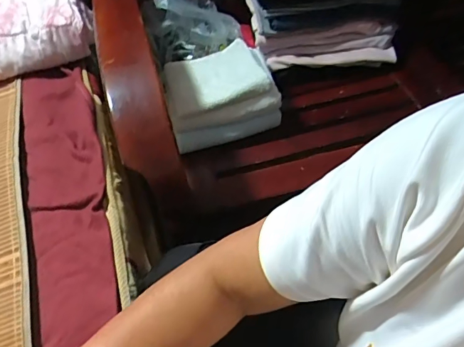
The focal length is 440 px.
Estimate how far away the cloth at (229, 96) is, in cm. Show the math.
Endpoints: (168, 113), (272, 78)
Actual size ~ 19.8 cm
Apparent size = sqrt((272 - 168)**2 + (113 - 78)**2) = 110 px
Depth = focal length * actual size / apparent size = 440 * 19.8 / 110 = 79.2 cm
